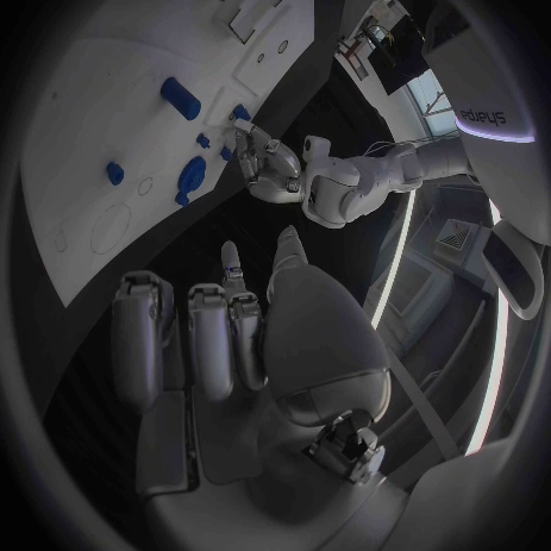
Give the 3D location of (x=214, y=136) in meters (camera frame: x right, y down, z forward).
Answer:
(-0.097, -0.179, 0.209)

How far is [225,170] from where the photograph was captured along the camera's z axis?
1.197ft

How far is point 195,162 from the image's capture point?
201 millimetres

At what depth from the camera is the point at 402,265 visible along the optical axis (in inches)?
90.73

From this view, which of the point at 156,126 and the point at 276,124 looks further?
the point at 276,124

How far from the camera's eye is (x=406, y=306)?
2.061 m

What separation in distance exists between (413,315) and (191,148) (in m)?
2.927

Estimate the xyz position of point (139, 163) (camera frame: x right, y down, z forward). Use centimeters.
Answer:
(-12.3, -8.1, 10.0)

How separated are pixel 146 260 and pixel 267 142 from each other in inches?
11.35

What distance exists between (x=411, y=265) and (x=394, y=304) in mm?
633

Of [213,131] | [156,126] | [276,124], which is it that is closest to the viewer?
[156,126]

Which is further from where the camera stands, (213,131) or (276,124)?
(276,124)

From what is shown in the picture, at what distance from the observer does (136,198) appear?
137mm

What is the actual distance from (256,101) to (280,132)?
0.401 meters

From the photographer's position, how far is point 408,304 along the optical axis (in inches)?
80.48

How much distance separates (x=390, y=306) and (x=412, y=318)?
1.309ft

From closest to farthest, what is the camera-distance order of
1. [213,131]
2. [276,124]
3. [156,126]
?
[156,126]
[213,131]
[276,124]

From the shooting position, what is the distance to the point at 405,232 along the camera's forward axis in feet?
5.546

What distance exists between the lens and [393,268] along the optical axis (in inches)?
62.72

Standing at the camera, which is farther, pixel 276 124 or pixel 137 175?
pixel 276 124

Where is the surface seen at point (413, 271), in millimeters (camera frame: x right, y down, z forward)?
(2341, -39, 2133)

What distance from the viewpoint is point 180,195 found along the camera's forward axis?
22.9cm

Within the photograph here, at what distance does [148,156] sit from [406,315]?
2.968 meters
